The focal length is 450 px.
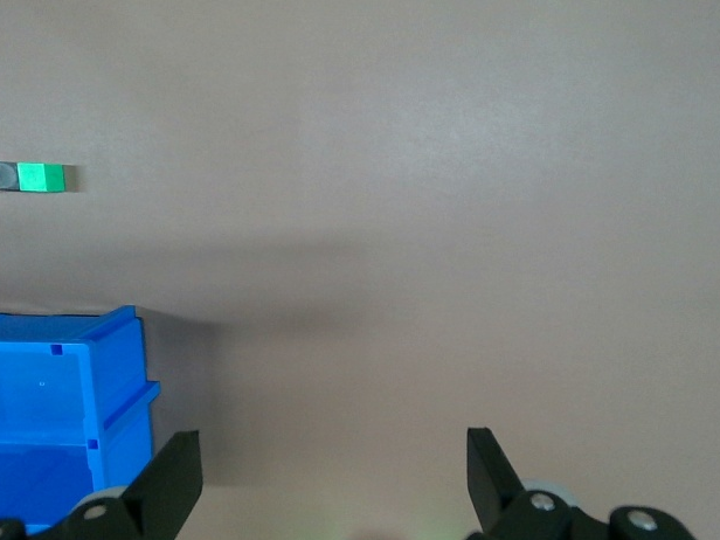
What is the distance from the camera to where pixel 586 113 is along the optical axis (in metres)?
0.554

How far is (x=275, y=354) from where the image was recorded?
0.647m

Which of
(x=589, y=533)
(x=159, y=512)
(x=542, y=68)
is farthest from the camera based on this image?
(x=542, y=68)

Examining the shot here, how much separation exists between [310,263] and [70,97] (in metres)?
0.379

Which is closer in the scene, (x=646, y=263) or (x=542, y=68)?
(x=542, y=68)

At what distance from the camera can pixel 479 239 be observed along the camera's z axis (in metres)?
0.595

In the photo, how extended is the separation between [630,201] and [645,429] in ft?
1.080

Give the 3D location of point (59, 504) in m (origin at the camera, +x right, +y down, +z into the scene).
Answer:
(-0.387, 0.301, 0.577)

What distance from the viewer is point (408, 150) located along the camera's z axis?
0.576 metres

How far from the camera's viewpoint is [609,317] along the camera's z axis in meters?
0.606

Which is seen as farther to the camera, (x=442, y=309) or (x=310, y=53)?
(x=442, y=309)

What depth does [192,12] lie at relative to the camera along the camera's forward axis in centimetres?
55.7

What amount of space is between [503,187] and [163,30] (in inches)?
18.55

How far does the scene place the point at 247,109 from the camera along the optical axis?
22.75 inches

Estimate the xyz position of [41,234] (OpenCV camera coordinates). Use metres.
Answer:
(-0.445, -0.050, 0.630)

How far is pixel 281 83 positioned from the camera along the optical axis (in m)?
0.569

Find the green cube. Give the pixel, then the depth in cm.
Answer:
[40,178], 56.7 cm

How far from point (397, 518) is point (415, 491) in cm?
5.6
